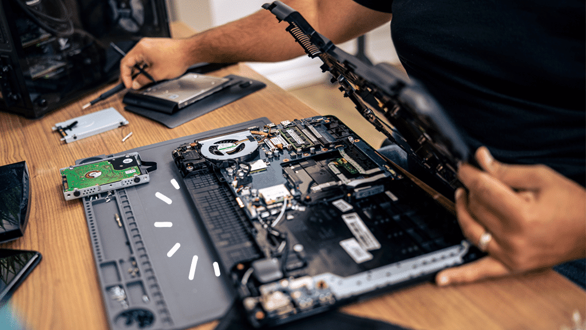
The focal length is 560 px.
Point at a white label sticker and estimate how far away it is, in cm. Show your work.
Pixel: (361, 231)
Edges: (346, 214), (375, 249)
Size in pixels = √((375 − 346)² + (249 − 214)²) = 45 px
Real size ≈ 4.4 cm
Distance from the camera = focal length × real size ÷ size in pixels = 560 × 4.4 ÷ 45 = 54.8 cm
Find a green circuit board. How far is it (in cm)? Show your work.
Pixel: (96, 174)
Edges: (63, 179), (139, 168)
Size in pixels = √((139 − 63)² + (179 − 168)²) = 77 px
Real size ≈ 9.0 cm
Distance from the camera = focal length × real size ÷ size in pixels = 560 × 9.0 ÷ 77 = 65.5 cm
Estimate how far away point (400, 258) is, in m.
0.515
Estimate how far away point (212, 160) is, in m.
0.646
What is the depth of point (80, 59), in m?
0.895
